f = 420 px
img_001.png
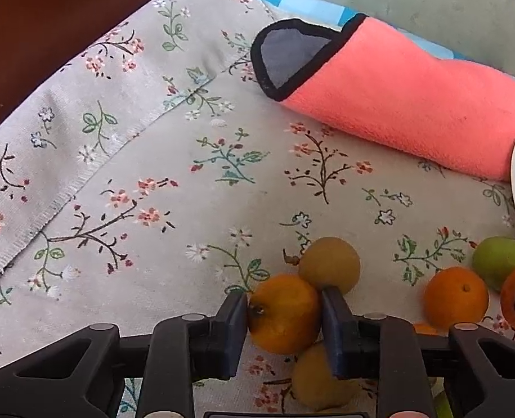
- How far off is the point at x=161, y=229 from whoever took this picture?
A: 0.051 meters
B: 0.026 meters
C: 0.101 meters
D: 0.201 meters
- D
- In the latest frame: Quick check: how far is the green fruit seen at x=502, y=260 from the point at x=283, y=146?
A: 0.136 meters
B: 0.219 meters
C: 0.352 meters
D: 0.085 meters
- A
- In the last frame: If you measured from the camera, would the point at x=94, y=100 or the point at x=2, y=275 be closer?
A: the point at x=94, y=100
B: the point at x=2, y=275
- B
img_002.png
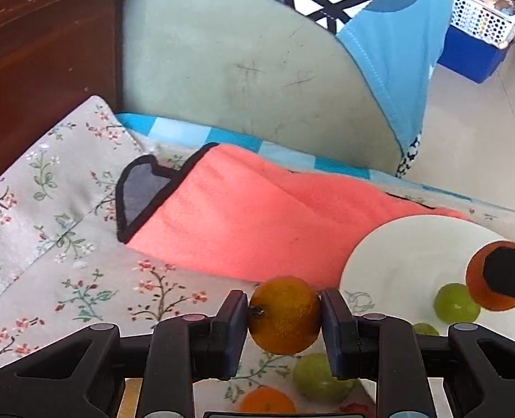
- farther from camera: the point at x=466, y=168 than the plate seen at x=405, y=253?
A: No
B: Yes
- B
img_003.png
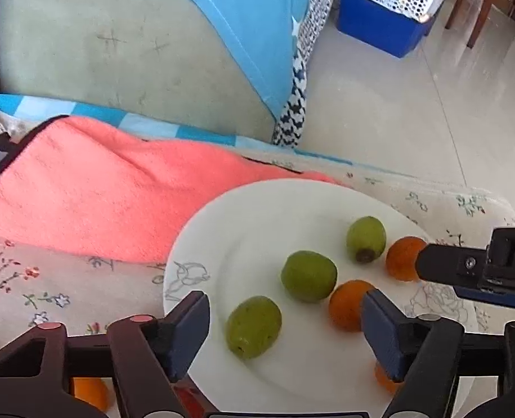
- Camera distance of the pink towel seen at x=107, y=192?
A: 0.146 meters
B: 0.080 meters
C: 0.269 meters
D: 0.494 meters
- C
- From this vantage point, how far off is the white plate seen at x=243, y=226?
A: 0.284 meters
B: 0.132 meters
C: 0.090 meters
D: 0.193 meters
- A
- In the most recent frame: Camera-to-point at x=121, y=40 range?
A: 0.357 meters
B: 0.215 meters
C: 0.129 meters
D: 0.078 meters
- A
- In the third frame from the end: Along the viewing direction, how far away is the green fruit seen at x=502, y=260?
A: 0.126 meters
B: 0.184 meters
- B
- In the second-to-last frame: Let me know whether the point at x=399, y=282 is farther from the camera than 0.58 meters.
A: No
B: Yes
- A
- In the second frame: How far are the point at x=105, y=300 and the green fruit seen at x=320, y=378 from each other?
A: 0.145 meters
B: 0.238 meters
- A
